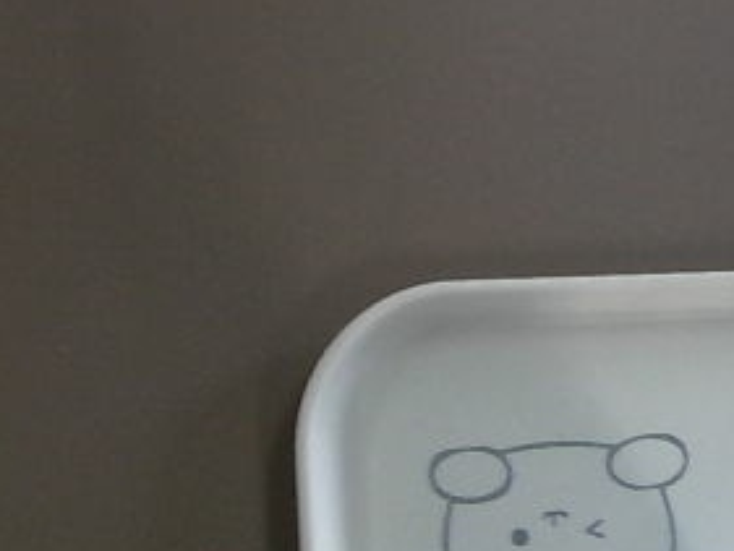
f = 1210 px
point (x=92, y=481) camera range (millimeters): 264
depth of point (x=565, y=460) (millimeters): 275
point (x=609, y=265) camera depth (millimeters): 282
point (x=387, y=48) distance from lens (millimeters): 280
3D dist point (x=609, y=265) to point (x=387, y=48) (millimeters): 73
